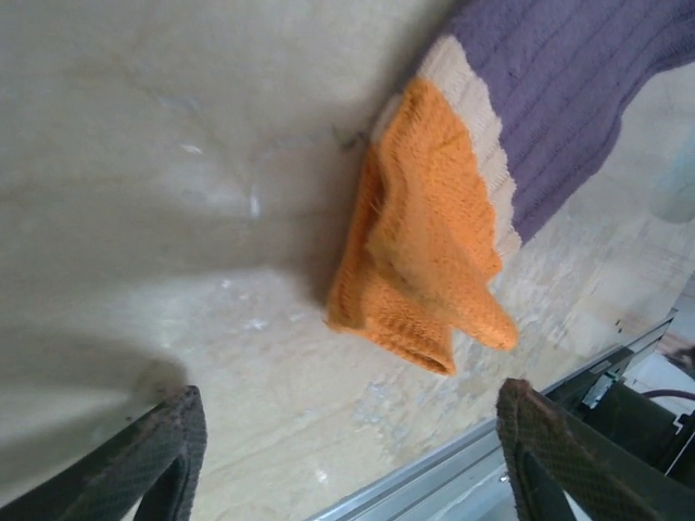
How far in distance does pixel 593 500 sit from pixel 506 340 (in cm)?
6.9

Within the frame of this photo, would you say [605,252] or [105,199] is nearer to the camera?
[105,199]

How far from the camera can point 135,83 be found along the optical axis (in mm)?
65

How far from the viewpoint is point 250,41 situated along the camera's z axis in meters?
0.073

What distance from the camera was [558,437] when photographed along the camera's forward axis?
0.235 ft

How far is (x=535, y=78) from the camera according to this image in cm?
11.5

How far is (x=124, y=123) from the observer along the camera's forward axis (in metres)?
0.067

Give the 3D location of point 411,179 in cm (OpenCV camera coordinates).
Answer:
(1.5, -1.7, 9.3)

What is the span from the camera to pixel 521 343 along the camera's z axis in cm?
23.1

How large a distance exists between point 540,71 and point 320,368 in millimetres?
105

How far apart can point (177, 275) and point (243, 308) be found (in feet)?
0.063

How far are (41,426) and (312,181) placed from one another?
0.072m

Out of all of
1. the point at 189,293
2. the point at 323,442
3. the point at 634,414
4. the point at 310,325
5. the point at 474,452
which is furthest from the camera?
the point at 634,414

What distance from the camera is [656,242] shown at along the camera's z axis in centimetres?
32.9

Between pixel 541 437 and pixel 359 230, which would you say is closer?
pixel 541 437

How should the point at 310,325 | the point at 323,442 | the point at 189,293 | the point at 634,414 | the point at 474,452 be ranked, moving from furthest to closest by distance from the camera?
the point at 634,414
the point at 474,452
the point at 323,442
the point at 310,325
the point at 189,293

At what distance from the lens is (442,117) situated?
98mm

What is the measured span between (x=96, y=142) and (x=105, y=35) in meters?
0.016

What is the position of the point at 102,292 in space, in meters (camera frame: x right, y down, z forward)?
(-0.044, 0.006, 0.076)

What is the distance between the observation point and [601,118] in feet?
0.485

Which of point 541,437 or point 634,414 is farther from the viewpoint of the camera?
point 634,414

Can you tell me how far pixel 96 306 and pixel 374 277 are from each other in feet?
0.194

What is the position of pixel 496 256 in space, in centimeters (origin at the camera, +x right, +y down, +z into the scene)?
(5.3, 0.0, 14.7)
